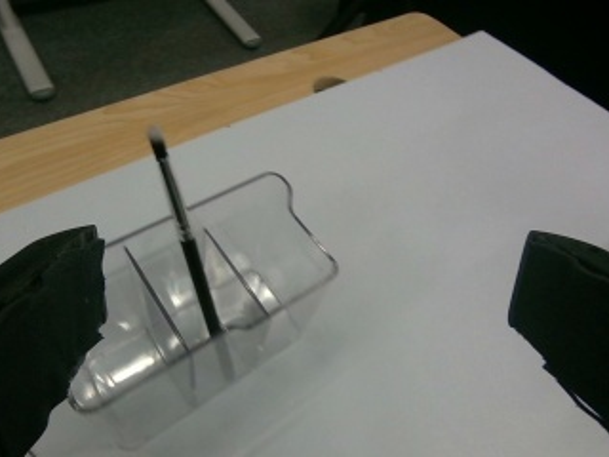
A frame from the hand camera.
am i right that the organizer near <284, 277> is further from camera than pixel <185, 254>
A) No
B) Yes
B
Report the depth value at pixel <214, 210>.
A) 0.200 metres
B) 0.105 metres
A
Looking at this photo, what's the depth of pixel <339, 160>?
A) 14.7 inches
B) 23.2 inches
A
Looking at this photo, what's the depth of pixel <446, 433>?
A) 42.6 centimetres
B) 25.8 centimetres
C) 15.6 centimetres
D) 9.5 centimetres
B
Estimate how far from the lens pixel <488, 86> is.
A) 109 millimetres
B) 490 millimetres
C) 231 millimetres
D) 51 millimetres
B
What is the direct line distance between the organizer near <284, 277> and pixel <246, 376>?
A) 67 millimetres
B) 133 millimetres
A
